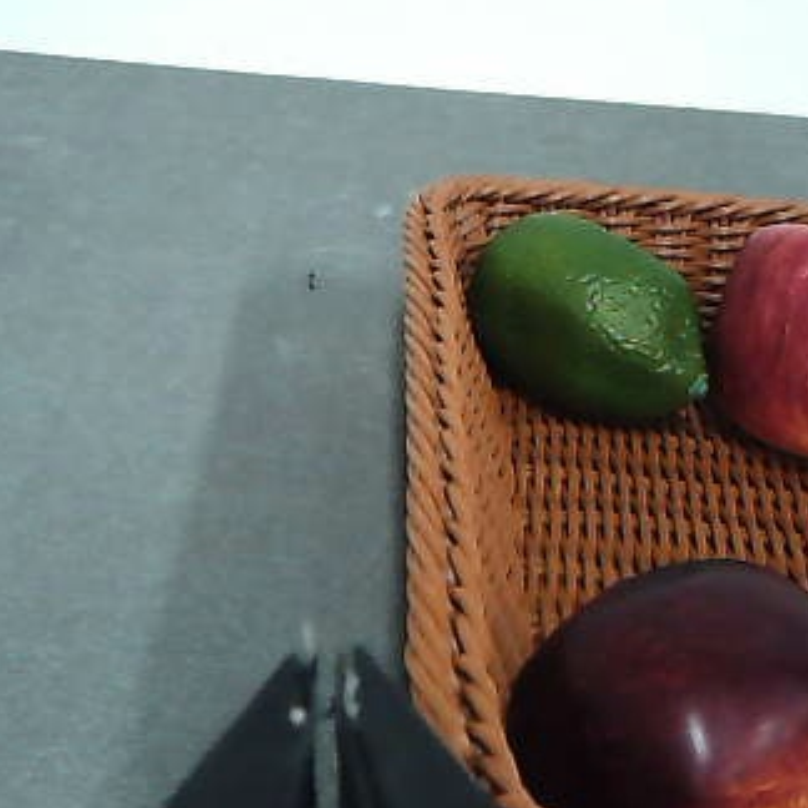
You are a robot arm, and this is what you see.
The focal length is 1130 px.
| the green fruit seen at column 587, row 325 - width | 5.7 centimeters |
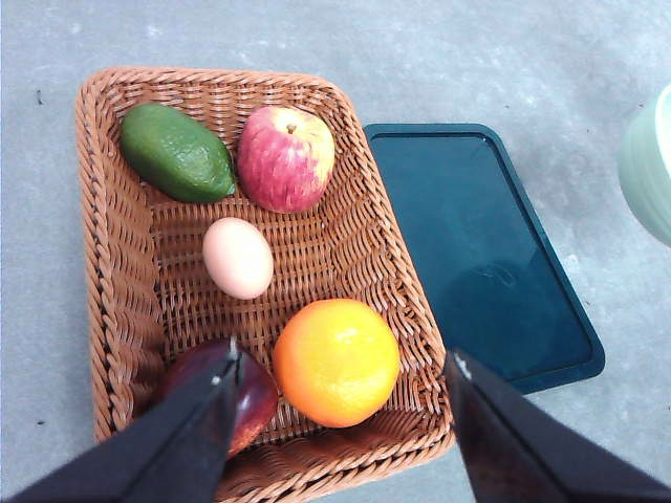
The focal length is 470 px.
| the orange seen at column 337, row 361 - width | 7.3 centimeters |
